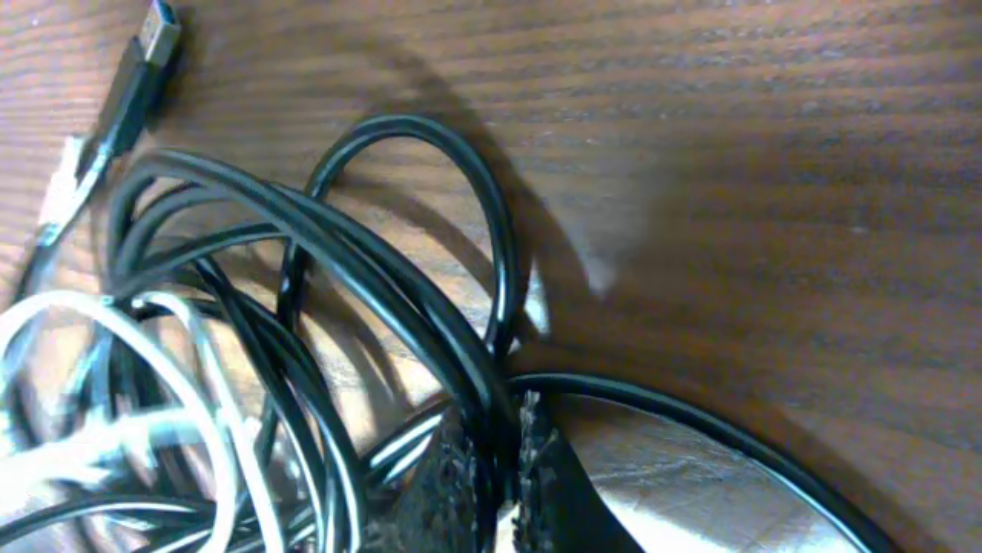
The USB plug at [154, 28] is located 13.2cm from the end effector's fingertips.
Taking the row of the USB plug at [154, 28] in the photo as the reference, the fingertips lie below it.
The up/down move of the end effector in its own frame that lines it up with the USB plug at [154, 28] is 7.6cm up.
